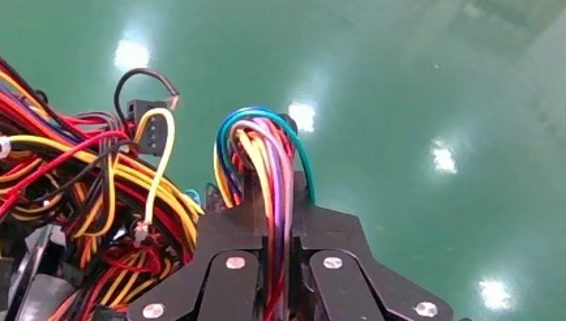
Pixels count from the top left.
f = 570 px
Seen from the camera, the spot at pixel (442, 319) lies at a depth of 10 centimetres.
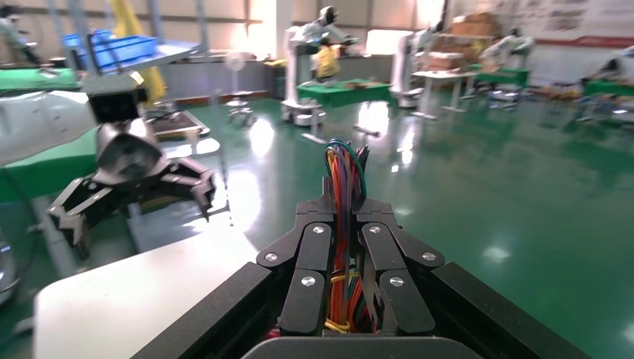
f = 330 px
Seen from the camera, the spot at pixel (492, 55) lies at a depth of 330 centimetres.
